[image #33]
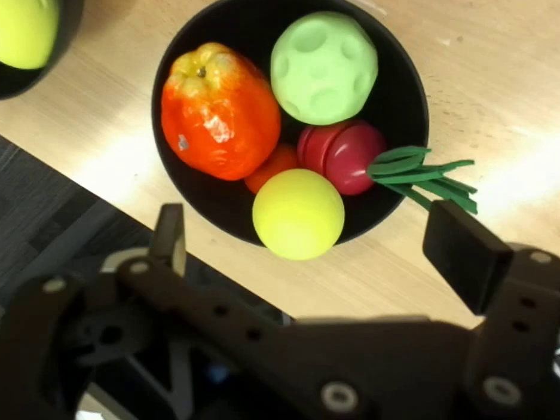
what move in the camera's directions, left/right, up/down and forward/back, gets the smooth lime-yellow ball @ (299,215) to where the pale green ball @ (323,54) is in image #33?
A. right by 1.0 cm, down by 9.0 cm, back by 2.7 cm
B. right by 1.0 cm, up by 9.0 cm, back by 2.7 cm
B.
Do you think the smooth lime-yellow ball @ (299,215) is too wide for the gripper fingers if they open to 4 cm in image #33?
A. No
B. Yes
B.
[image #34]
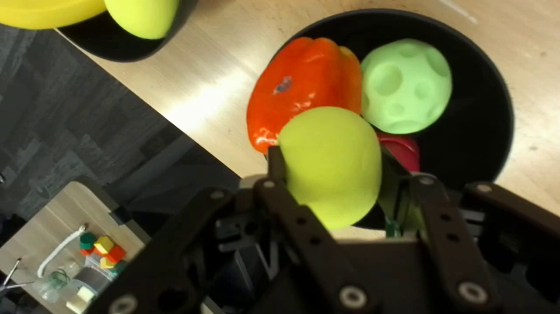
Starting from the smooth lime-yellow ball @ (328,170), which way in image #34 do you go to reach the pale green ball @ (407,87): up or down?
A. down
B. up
B.
